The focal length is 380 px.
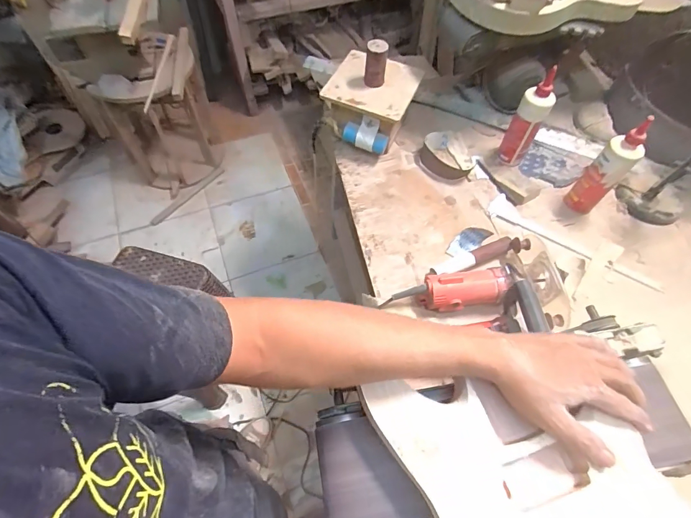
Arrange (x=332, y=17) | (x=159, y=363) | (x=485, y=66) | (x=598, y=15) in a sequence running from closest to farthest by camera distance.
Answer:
(x=159, y=363)
(x=598, y=15)
(x=485, y=66)
(x=332, y=17)

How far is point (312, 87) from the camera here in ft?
6.184

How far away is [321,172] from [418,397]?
151.4cm

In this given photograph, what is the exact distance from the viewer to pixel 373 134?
0.907 metres

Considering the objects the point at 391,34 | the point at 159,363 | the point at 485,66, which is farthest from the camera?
the point at 391,34

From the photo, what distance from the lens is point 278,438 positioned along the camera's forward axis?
4.102 ft

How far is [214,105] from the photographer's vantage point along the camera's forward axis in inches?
78.88

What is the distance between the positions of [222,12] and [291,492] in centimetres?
187.2

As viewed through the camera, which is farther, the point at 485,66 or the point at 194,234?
the point at 194,234

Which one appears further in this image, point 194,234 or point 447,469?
point 194,234

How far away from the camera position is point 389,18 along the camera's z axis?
6.429ft

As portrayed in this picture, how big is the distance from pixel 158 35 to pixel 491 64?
1.172 metres

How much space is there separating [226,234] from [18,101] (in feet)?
3.413

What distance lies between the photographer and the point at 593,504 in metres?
0.334

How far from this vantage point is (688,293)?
2.598 feet

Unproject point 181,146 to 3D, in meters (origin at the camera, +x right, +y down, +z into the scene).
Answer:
(-0.773, -0.528, 1.784)

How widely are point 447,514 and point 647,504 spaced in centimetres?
17.9

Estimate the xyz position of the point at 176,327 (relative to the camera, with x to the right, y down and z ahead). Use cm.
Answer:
(-11.7, 4.7, 26.2)

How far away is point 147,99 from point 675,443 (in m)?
1.565

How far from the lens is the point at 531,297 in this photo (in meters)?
0.615

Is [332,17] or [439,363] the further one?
[332,17]

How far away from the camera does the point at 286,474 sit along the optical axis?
119.5 cm

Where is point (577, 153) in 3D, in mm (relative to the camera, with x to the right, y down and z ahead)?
(596, -270, 974)
